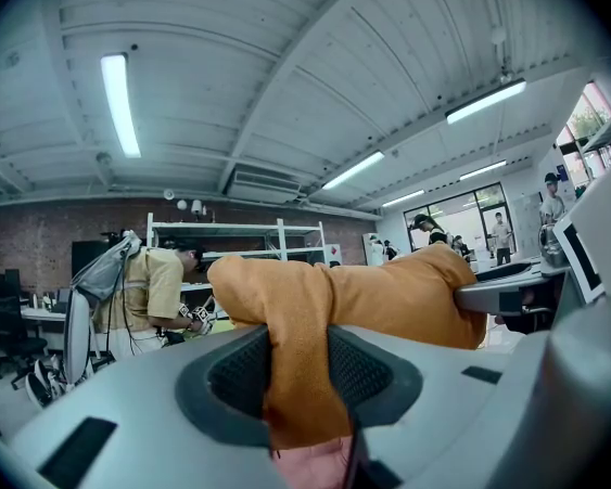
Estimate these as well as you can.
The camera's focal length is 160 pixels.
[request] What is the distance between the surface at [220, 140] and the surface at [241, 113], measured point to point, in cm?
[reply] 51 centimeters
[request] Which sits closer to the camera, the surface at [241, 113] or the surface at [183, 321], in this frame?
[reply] the surface at [183, 321]
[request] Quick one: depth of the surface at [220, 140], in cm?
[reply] 173 centimeters
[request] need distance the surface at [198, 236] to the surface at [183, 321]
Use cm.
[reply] 196 centimeters
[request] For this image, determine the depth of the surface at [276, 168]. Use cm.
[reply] 232 centimeters
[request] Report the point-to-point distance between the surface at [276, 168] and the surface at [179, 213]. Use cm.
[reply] 170 centimeters
